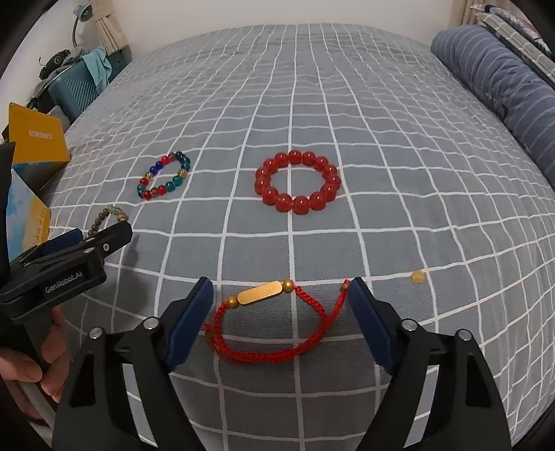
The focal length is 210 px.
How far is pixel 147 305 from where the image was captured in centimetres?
12.8

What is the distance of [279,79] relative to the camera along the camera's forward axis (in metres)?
0.35

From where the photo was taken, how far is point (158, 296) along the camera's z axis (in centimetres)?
13.2

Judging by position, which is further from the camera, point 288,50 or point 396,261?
point 288,50

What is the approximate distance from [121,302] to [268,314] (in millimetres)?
123

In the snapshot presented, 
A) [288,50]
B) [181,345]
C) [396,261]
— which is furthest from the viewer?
[288,50]

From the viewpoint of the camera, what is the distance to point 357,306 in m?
0.10

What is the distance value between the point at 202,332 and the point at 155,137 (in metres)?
0.27

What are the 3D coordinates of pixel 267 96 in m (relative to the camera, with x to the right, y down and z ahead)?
(-0.025, -0.208, 0.297)

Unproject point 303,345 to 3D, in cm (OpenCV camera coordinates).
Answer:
(1.2, 7.0, 11.1)

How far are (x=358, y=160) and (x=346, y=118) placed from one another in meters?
0.09

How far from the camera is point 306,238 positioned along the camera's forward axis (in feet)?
0.49

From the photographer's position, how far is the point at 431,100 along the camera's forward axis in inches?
12.50

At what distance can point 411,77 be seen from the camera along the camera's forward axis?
388 mm

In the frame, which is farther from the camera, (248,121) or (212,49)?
(212,49)

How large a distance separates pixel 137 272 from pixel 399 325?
0.18 meters

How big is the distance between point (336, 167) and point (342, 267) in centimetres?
9.6

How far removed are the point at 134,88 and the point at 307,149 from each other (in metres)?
0.69

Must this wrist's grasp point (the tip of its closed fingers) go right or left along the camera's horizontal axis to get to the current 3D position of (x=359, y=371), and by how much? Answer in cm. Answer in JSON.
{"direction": "right", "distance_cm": 4.5}

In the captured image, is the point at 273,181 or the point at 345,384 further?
the point at 273,181

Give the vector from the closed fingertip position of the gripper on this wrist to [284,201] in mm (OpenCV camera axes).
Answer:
(0, -55, 35)

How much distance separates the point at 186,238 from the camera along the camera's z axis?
0.517ft

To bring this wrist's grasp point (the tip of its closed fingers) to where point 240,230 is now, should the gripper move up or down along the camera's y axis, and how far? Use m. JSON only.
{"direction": "up", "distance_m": 0.033}

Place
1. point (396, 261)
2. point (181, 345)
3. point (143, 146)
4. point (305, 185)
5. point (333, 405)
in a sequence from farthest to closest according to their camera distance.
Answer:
point (143, 146) > point (305, 185) > point (396, 261) > point (333, 405) > point (181, 345)

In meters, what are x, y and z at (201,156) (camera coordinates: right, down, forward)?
(-0.090, -0.076, 0.214)

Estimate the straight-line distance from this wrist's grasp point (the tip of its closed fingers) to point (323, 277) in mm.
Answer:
26

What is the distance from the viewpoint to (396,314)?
0.07m
